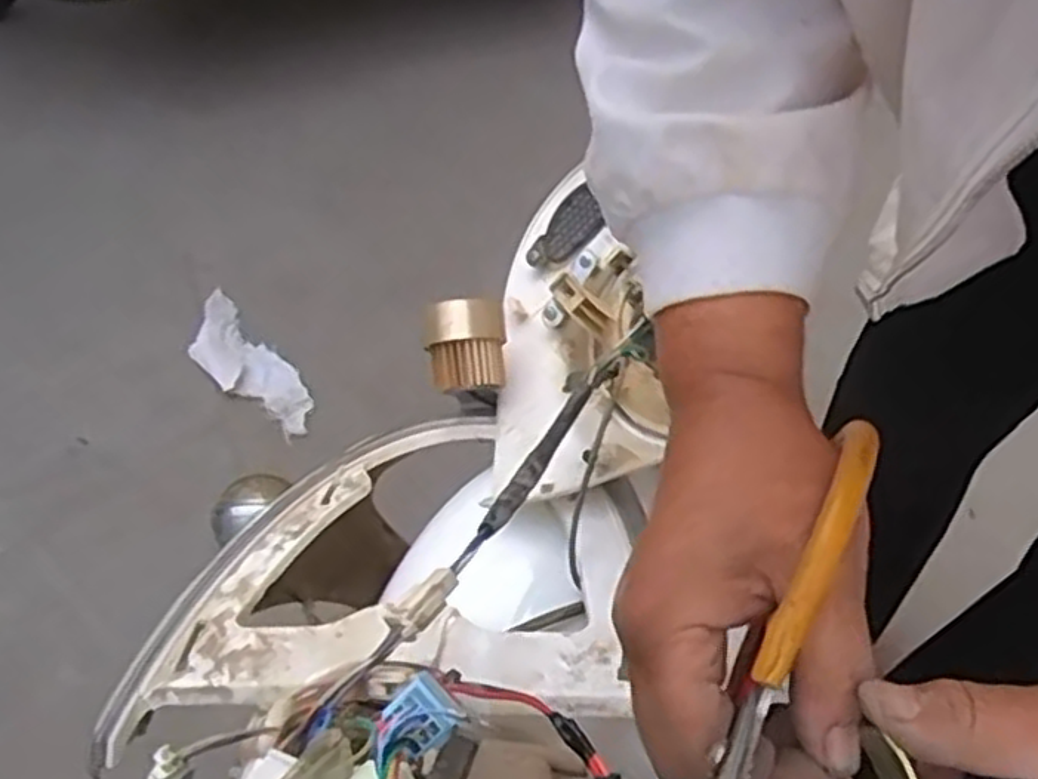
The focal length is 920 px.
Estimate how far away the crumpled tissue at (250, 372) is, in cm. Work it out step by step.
Endpoints: (202, 319), (306, 429)
True size ≈ 21.3 cm
Size in the image = √((306 − 202)² + (429 − 319)²) = 151 px
Distance from the camera = focal length × true size / size in the image = 920 × 21.3 / 151 = 129.8 cm
